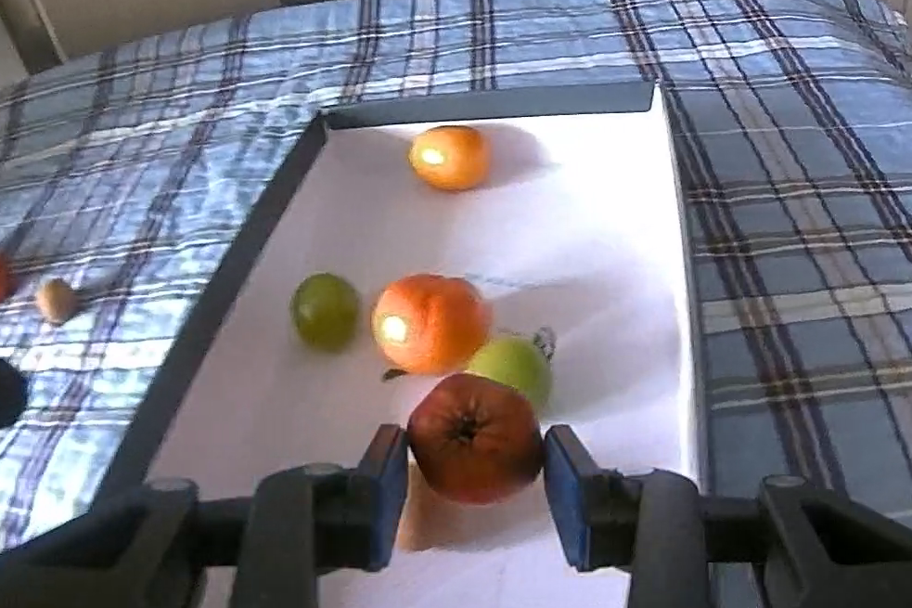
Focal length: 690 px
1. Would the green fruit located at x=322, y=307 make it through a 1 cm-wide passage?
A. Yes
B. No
B
